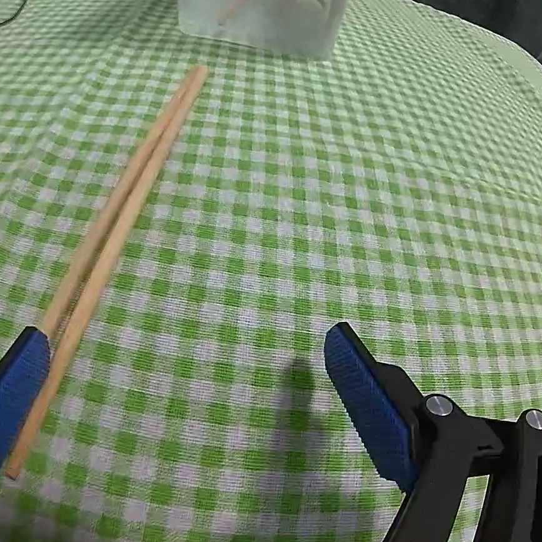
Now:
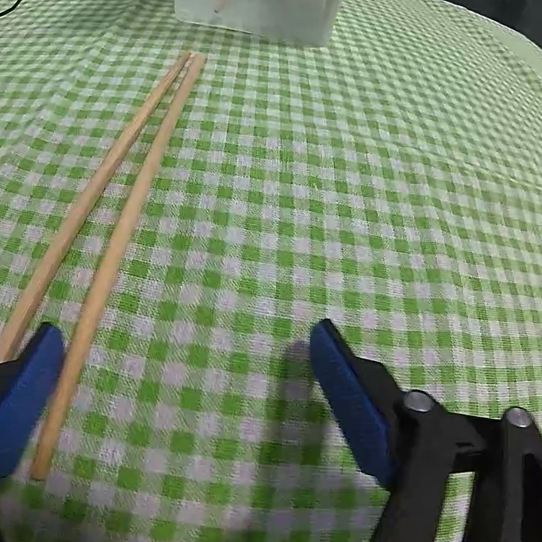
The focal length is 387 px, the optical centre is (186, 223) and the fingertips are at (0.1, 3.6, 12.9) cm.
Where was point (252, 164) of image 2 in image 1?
[266, 180]
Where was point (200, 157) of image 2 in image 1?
[215, 174]
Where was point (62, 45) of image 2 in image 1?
[68, 57]
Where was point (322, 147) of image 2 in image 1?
[332, 163]
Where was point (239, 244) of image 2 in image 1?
[257, 261]
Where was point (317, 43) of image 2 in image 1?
[320, 57]
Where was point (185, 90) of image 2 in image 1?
[195, 106]
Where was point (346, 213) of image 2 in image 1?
[356, 228]
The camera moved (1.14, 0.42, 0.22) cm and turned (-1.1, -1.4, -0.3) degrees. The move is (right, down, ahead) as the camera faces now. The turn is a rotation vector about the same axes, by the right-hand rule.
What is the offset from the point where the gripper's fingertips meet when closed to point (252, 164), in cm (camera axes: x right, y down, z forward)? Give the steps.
Same point in image 1: (266, 180)
Lens distortion: small
Corrected for the turn = (266, 180) rotated by (1.1, 1.4, 0.3) degrees = (276, 173)
Parallax in x = 276 - 252 = 24 px
Pixels from centre = 276 - 186 = 90 px
Depth = (focal length · move right - pixels from centre · move ahead) / parallax = (387 · 1.14 - 90 · 0.22) / 24 = (441.18 - 19.8) / 24 = 421.38 / 24 = 17.6 cm
Right of the camera = (x - centre x) · depth / focal length = (252 - 186) · 17.6 / 387 = 3.0 cm
Down from the camera = (y - centre y) · depth / focal length = (164 - 223) · 17.6 / 387 = -2.7 cm
Offset = (right, down, depth) - fingertips = (3.0, -2.7, 17.6) - (0.1, 3.6, 12.9) = (2.9, -6.3, 4.7) cm
Between the fingers? no
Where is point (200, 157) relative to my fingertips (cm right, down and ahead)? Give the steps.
Same point in image 1: (215, 174)
Lens distortion: small
Corrected for the turn = (215, 174) rotated by (1.1, 1.4, 0.3) degrees = (225, 166)
Parallax in x = 225 - 200 = 25 px
Pixels from centre = 225 - 186 = 39 px
Depth = (focal length · move right - pixels from centre · move ahead) / parallax = (387 · 1.14 - 39 · 0.22) / 25 = (441.18 - 8.58) / 25 = 432.6 / 25 = 17.3 cm
Right of the camera = (x - centre x) · depth / focal length = (200 - 186) · 17.3 / 387 = 0.6 cm
Down from the camera = (y - centre y) · depth / focal length = (157 - 223) · 17.3 / 387 = -3.0 cm
Offset = (right, down, depth) - fingertips = (0.6, -3.0, 17.3) - (0.1, 3.6, 12.9) = (0.5, -6.6, 4.4) cm
Between the fingers? no
